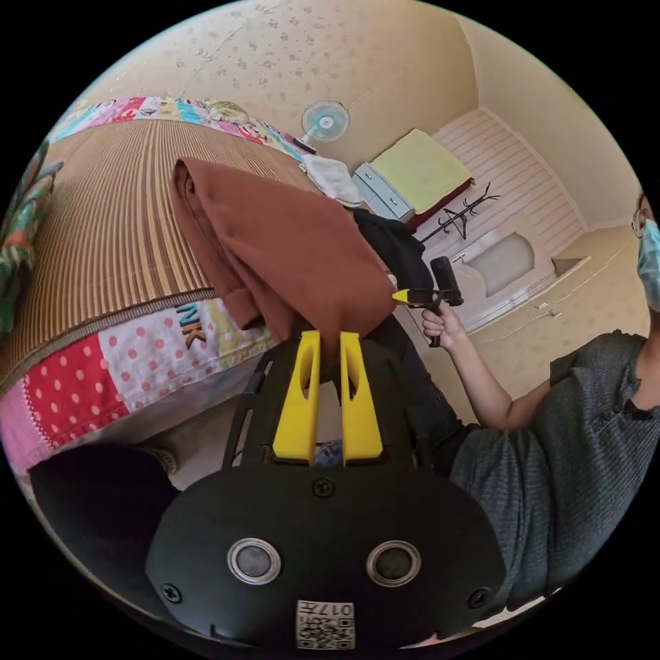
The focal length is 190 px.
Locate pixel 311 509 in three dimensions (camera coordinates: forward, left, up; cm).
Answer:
(4.0, 0.6, -4.7)

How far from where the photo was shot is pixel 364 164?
199.7 centimetres

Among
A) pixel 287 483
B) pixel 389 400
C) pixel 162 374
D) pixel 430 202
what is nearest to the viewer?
pixel 287 483

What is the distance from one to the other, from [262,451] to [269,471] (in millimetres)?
12

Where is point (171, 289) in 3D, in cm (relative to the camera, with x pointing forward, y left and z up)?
(17.9, 19.2, 5.6)

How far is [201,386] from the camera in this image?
0.743ft

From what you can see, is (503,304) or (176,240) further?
(503,304)

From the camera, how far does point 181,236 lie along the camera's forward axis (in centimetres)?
21.3

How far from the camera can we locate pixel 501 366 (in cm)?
94.0

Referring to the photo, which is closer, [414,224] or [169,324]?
[169,324]

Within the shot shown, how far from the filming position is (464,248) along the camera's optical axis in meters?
2.130

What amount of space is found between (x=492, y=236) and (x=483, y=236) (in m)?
0.135

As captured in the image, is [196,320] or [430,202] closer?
[196,320]

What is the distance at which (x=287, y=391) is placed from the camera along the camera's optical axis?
8.2 cm

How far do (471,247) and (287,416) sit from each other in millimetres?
3020

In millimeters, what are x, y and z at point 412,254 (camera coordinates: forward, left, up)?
(858, -387, 406)

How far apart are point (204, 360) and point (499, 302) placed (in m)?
3.156

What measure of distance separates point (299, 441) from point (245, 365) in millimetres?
253

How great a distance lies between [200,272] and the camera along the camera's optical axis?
216 millimetres

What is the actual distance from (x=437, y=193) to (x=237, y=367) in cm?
282.1

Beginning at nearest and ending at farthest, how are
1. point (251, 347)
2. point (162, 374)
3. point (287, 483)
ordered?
point (287, 483) → point (162, 374) → point (251, 347)

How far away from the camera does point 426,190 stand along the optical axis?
187.4cm

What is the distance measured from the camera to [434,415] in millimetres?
412
